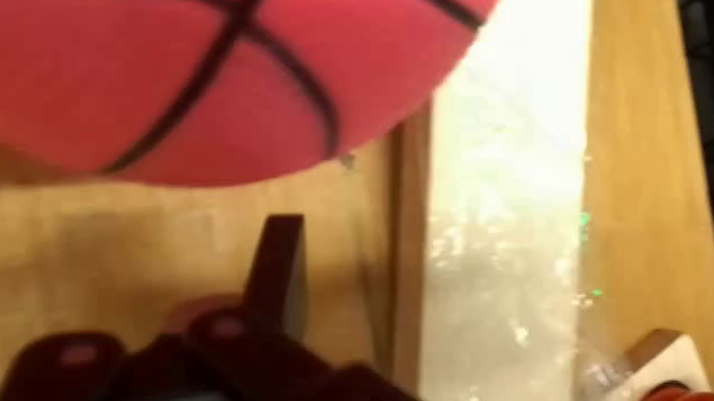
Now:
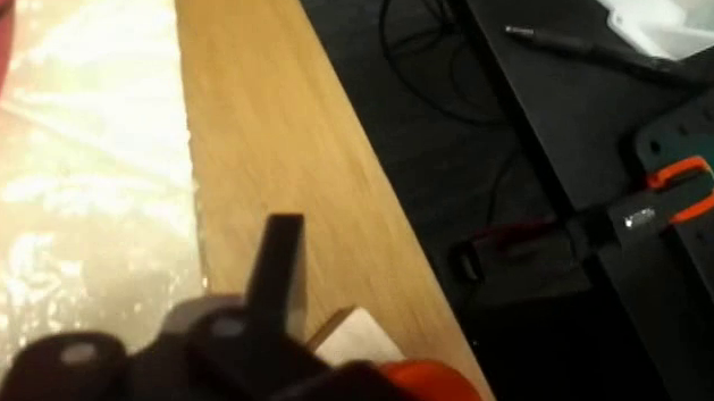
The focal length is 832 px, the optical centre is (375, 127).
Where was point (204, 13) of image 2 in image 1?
[611, 23]
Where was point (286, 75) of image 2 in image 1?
[658, 100]
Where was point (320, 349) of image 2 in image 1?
[652, 362]
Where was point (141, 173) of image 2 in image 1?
[582, 167]
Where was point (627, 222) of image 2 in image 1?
out of view
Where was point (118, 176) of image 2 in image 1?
[566, 165]
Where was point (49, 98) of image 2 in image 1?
[535, 79]
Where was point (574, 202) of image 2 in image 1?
out of view
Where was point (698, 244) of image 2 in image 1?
out of view
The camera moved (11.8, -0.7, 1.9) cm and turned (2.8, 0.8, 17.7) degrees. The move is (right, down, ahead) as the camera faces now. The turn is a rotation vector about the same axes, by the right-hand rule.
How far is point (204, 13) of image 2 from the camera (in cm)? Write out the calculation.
Same point in image 1: (611, 23)
Lens distortion: small
Corrected for the turn = (611, 23) rotated by (-2.8, -0.8, -17.7) degrees = (561, 0)
Parallax in x = 561 - 204 = 357 px
Pixels from centre = 561 - 375 = 186 px
Depth = (focal length * move right - pixels from centre * move ahead) / parallax = (832 * 11.8 - 186 * 1.9) / 357 = (9817.6 - 353.4) / 357 = 9464.2 / 357 = 26.5 cm
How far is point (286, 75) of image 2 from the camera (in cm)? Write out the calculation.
Same point in image 1: (658, 100)
Lens distortion: small
Corrected for the turn = (658, 100) rotated by (-2.8, -0.8, -17.7) degrees = (629, 58)
Parallax in x = 629 - 286 = 343 px
Pixels from centre = 629 - 375 = 254 px
Depth = (focal length * move right - pixels from centre * move ahead) / parallax = (832 * 11.8 - 254 * 1.9) / 343 = (9817.6 - 482.6) / 343 = 9335 / 343 = 27.2 cm
